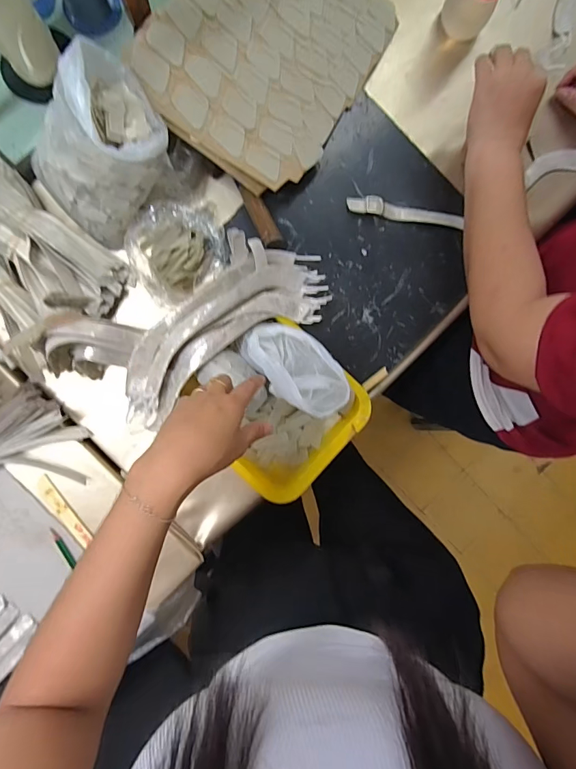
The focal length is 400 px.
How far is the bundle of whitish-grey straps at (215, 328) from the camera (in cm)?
50.9
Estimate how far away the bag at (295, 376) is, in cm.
47.7
